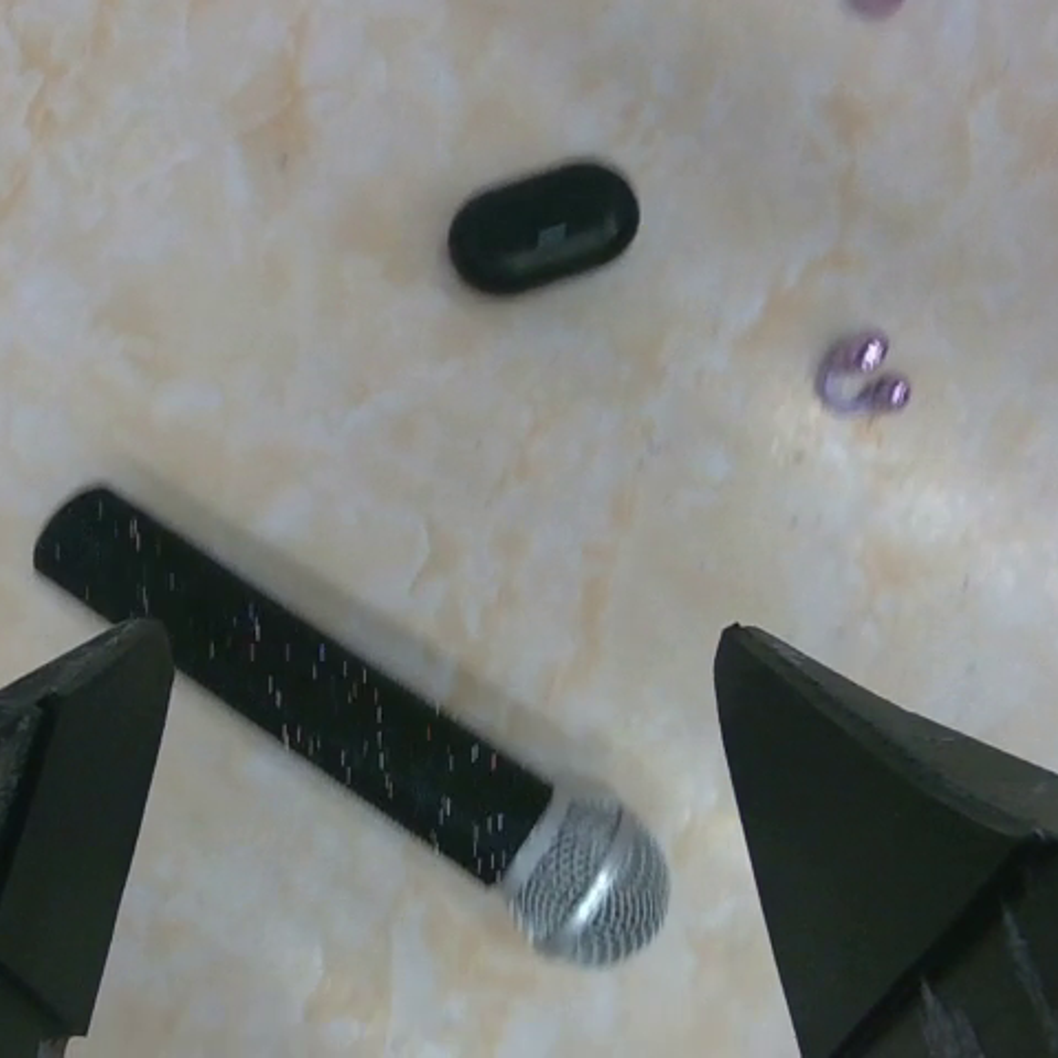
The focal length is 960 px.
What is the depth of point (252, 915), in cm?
33.0
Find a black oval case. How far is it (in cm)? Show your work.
Position in the image: (552, 221)
Edge pixels: (450, 258), (636, 196)
Size in pixels = √((636 − 450)² + (258 − 196)²) = 196 px
Physical size ≈ 6.7 cm
Depth = focal length × physical size ÷ size in pixels = 960 × 6.7 ÷ 196 = 32.8 cm
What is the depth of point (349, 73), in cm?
35.6
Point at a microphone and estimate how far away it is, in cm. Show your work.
Position in the image: (545, 838)
Edge pixels: (77, 495), (655, 934)
Size in pixels = √((655 − 77)² + (934 − 495)²) = 726 px
Physical size ≈ 22.9 cm
Depth = focal length × physical size ÷ size in pixels = 960 × 22.9 ÷ 726 = 30.3 cm
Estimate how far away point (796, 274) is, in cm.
33.7
